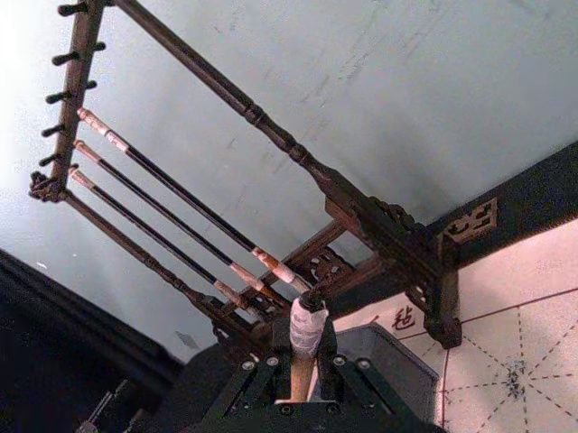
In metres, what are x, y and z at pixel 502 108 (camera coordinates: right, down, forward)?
(0.175, -0.088, 0.285)

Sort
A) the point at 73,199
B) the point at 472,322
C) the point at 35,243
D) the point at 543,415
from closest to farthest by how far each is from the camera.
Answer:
the point at 543,415 < the point at 472,322 < the point at 73,199 < the point at 35,243

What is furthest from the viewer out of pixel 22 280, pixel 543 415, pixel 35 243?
pixel 22 280

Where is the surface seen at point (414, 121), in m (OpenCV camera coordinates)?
(0.115, -0.086, 0.319)

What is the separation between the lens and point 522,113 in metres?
0.28

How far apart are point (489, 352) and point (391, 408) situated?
126mm

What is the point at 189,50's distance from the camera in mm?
234

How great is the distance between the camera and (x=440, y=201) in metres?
0.36

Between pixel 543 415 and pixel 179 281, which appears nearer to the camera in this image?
pixel 543 415

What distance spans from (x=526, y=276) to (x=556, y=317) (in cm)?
3.9

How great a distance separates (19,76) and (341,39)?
1.473ft

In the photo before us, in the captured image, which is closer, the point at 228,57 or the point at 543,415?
the point at 543,415

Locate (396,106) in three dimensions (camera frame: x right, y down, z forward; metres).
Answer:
(0.098, -0.099, 0.317)

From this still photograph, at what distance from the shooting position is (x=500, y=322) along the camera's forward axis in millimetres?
221

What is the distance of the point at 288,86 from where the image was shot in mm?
342

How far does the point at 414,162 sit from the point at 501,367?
0.20 metres

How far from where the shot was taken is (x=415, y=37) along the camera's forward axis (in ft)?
0.91

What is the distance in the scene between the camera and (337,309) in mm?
412

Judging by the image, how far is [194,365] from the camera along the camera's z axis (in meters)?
0.84

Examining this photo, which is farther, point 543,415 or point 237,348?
point 237,348

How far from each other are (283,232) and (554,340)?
33.2cm

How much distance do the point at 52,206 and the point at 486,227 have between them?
0.73 m

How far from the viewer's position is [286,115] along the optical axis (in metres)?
0.36
